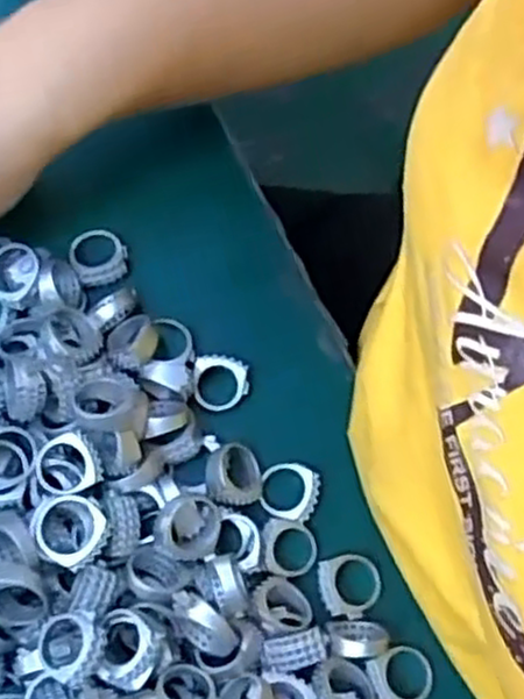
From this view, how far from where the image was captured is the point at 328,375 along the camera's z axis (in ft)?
1.161

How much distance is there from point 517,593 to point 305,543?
0.132 metres

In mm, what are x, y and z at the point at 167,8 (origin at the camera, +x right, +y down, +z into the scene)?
(-34, -120, 307)

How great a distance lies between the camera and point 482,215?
23.0 centimetres

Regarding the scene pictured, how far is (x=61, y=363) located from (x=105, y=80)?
10.4 cm

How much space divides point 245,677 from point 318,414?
0.107 meters

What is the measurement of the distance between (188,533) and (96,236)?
13.5 cm

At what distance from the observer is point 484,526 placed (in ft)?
0.723

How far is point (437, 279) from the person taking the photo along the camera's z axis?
242 millimetres

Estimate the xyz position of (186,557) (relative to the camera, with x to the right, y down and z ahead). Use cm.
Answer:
(-2.8, 7.7, 30.9)

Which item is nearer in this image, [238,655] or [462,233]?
[462,233]

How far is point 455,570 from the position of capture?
10.61 inches

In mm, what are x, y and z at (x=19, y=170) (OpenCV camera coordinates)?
(-88, -64, 309)

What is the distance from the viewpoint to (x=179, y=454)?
330 millimetres

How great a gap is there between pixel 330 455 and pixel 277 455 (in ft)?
0.069

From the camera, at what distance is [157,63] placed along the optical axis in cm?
31.4

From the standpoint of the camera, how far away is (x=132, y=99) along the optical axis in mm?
317

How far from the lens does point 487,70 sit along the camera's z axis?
229 mm

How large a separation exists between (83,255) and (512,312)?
0.657 feet
